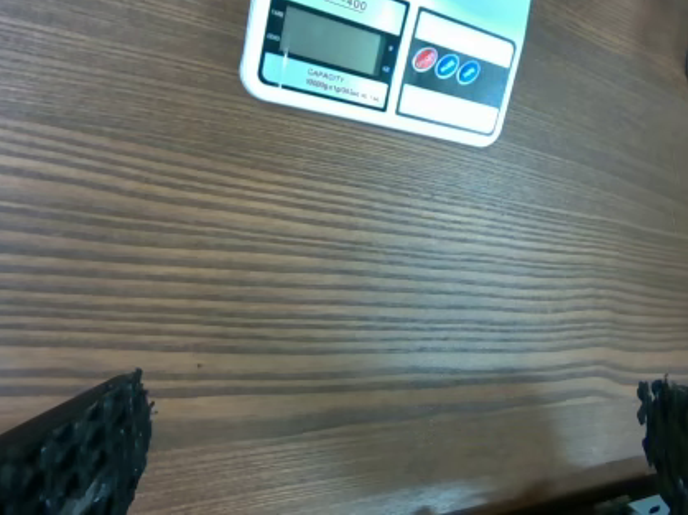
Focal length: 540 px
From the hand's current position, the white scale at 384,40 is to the left.
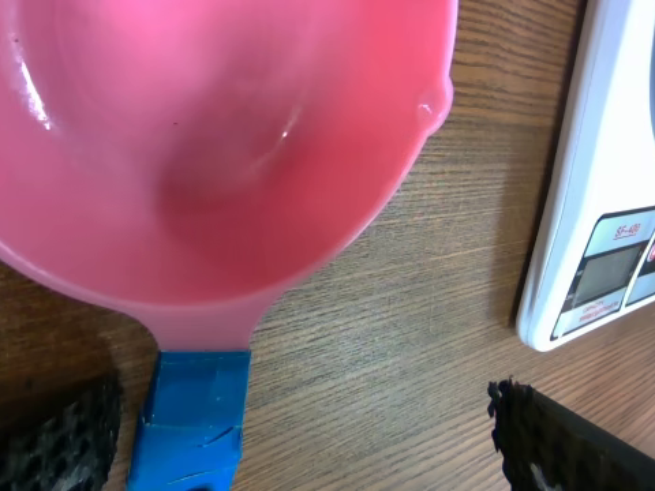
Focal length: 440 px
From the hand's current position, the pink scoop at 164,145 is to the left.
